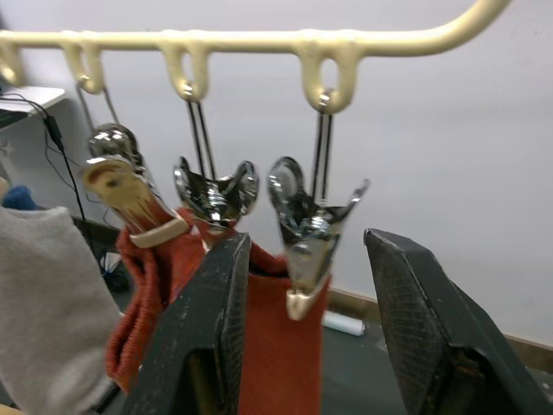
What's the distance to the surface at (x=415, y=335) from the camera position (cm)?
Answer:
7.1
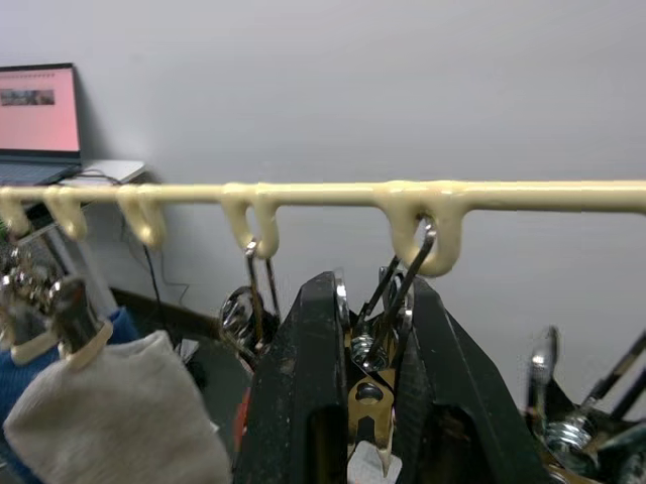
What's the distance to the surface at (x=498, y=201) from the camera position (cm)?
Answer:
7.7
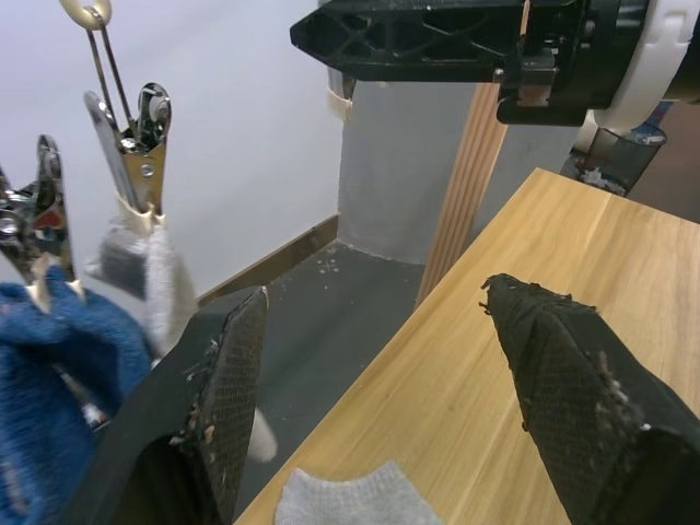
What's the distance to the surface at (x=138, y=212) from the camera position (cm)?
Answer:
16.2
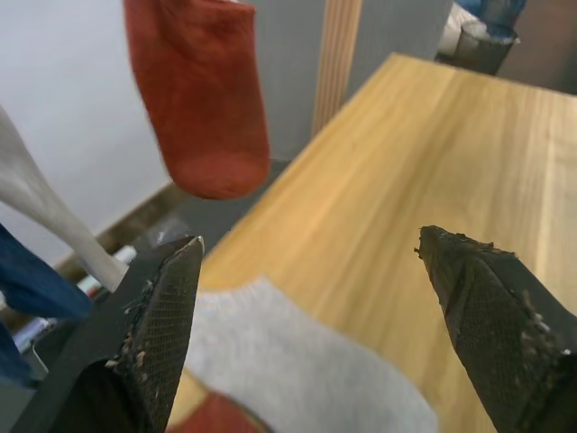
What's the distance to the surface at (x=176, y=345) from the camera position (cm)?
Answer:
7.9
